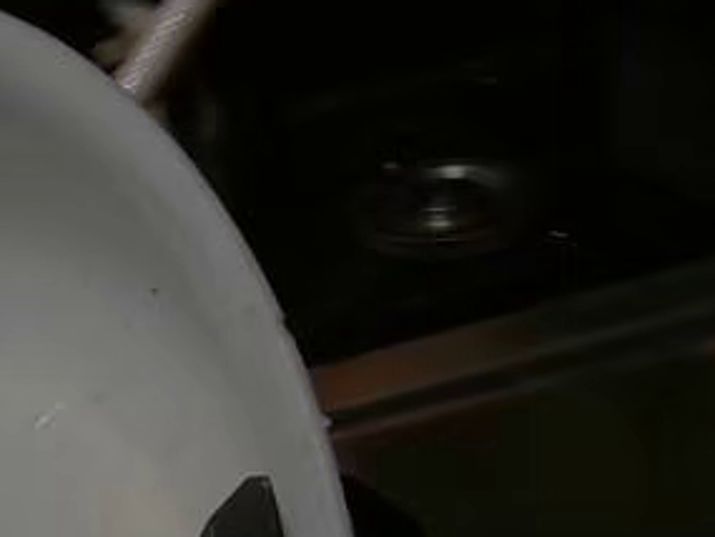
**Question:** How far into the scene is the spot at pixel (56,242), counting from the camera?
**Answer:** Approximately 11.2 cm.

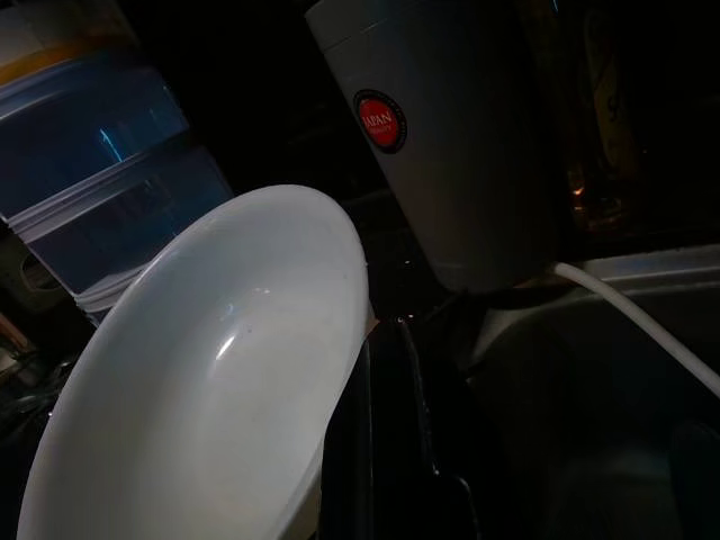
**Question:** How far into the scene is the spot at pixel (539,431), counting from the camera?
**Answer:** Approximately 37.4 cm.

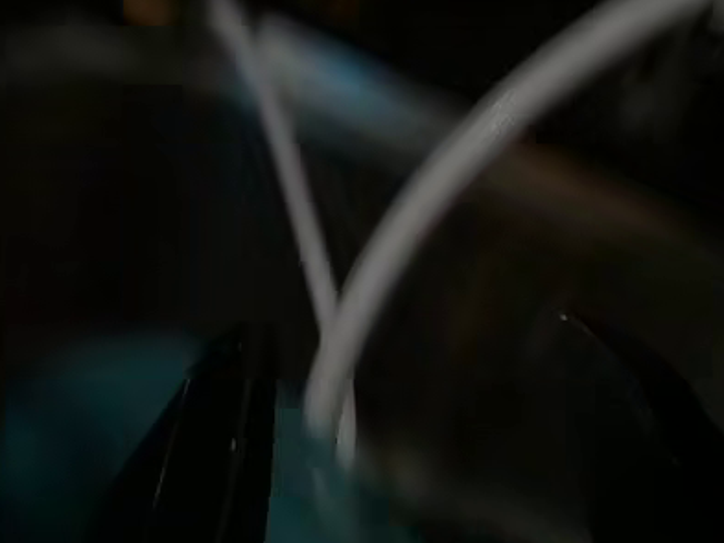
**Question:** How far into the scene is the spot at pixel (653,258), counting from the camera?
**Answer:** Approximately 31.9 cm.

